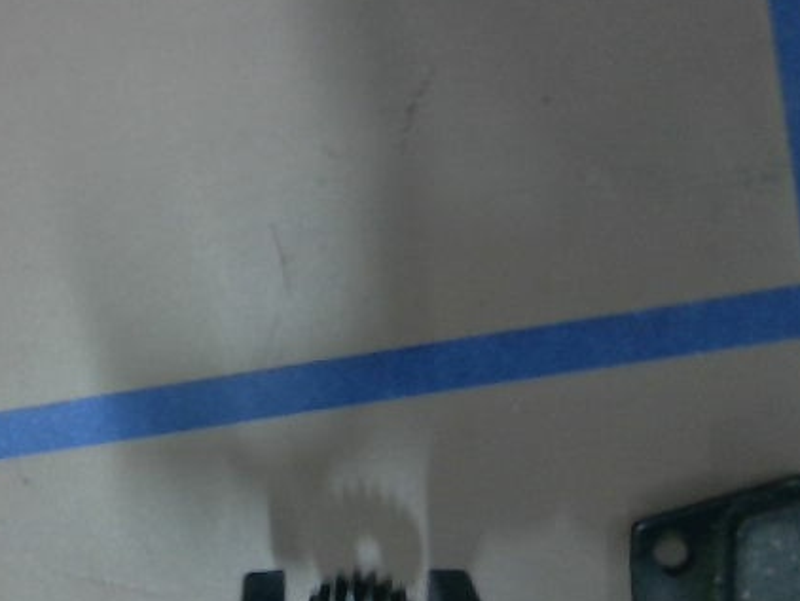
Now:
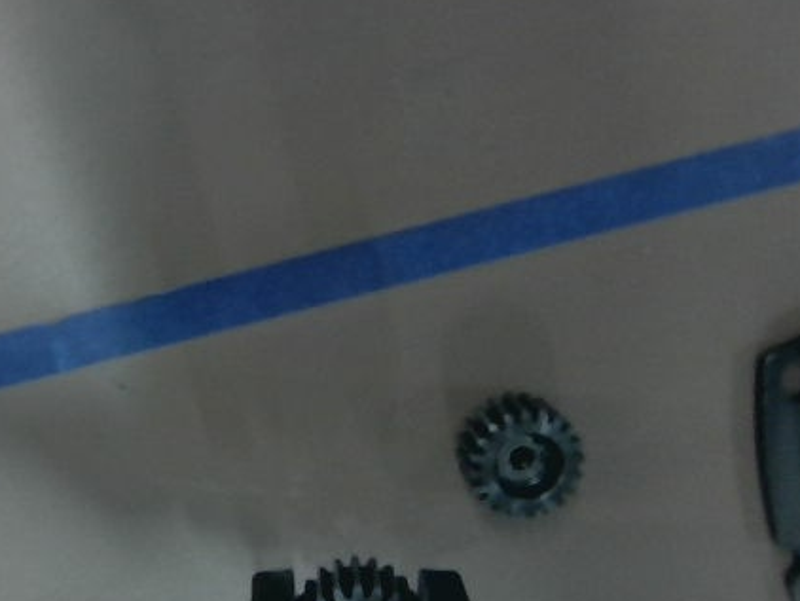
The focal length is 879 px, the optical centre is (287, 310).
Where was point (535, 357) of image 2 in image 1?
[404, 499]
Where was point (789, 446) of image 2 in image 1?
out of view
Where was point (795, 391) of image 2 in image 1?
[670, 564]
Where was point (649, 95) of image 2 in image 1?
[518, 263]
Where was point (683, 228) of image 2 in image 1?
[552, 390]
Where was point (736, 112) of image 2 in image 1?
[606, 285]
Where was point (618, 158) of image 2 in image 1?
[488, 319]
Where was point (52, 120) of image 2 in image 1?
out of view
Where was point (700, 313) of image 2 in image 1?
[570, 475]
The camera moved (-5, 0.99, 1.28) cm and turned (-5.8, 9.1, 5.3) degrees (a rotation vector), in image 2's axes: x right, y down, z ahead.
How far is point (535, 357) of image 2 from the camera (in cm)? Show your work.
In image 1: (404, 499)
Lens distortion: small
Corrected for the turn = (404, 499) rotated by (5.8, -9.1, -5.3) degrees = (275, 401)
Shift in x = 275 - 535 = -260 px
Pixels from centre = 275 - 287 = -12 px
Depth = (focal length * move right - pixels from centre * move ahead) / shift = (879 * (-5) - (-12) * 1.28) / (-260) = (-4395 - (-15.36)) / (-260) = -4379.64 / (-260) = 16.8 cm
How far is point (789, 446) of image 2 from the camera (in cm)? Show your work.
In image 1: out of view, so can't triangulate
Depth: about 17.1 cm
